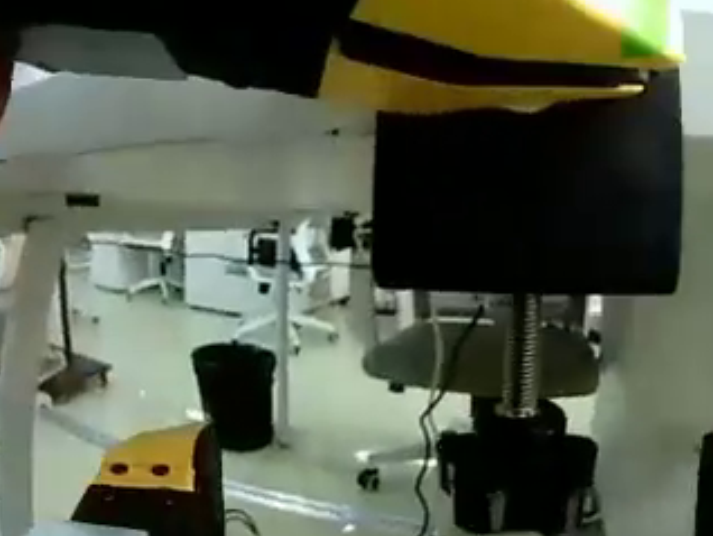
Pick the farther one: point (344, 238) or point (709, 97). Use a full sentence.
Looking at point (344, 238) and point (709, 97), the one further back is point (344, 238).
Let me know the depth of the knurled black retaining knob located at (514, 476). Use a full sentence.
The knurled black retaining knob located at (514, 476) is at a depth of 8.8 centimetres.
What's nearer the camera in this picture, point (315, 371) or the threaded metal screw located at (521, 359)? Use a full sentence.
Of the threaded metal screw located at (521, 359) and point (315, 371), the one nearer the lens is the threaded metal screw located at (521, 359).
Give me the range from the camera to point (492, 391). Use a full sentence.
In this image, the depth of point (492, 391) is roughly 89.5 centimetres.
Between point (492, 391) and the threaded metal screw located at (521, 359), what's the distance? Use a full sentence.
The threaded metal screw located at (521, 359) lies at a distance from point (492, 391) of about 86.3 centimetres.
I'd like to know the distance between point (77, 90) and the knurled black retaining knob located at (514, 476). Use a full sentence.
Measured in 3D, the distance from point (77, 90) to the knurled black retaining knob located at (514, 476) is 14.0 centimetres.
